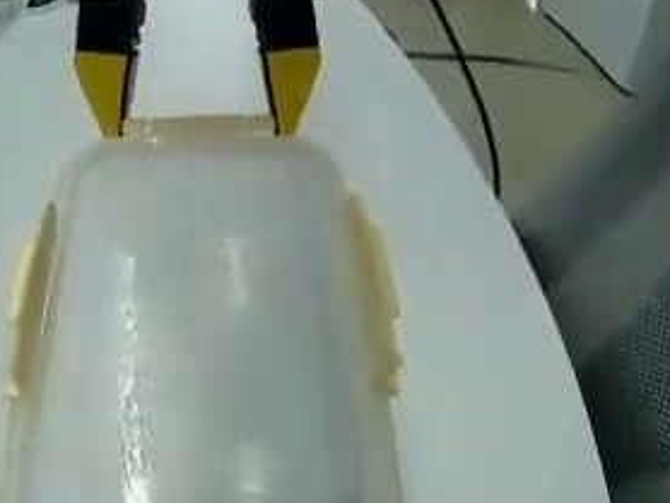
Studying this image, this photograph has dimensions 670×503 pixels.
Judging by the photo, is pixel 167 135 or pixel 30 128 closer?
pixel 167 135

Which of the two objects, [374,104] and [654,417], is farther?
[374,104]

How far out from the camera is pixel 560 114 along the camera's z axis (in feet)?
6.127

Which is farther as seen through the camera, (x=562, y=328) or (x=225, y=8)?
(x=225, y=8)

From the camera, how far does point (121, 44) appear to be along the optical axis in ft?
0.560

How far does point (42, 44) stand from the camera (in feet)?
1.576

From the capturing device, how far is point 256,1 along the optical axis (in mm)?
175

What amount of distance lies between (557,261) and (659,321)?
0.079 meters

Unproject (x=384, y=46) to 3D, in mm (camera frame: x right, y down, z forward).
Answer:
(55, -200, 469)

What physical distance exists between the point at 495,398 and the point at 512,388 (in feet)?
0.041

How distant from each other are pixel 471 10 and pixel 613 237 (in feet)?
8.322

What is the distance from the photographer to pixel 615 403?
26.8cm

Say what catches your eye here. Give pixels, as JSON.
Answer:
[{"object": "container", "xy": [198, 374]}]

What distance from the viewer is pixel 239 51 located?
17.62 inches

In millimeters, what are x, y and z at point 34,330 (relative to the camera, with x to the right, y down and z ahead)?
(-83, 19, 124)

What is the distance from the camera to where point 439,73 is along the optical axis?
1.924 metres

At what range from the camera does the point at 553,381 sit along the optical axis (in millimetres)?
259

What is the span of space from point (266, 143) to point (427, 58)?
6.513 feet
